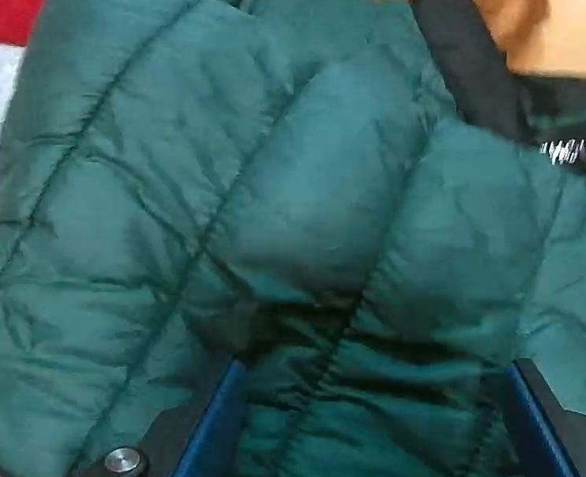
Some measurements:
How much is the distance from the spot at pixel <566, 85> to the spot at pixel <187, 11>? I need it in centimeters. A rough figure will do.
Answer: 18 cm.
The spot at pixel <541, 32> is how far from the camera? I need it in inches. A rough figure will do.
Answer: 8 in.
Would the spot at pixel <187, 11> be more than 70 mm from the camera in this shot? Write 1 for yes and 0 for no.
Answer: 1
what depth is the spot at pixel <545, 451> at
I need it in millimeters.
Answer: 77 mm.
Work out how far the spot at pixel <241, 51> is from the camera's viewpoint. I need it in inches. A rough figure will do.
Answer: 6 in.
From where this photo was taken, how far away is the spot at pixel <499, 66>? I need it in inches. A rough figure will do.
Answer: 7 in.
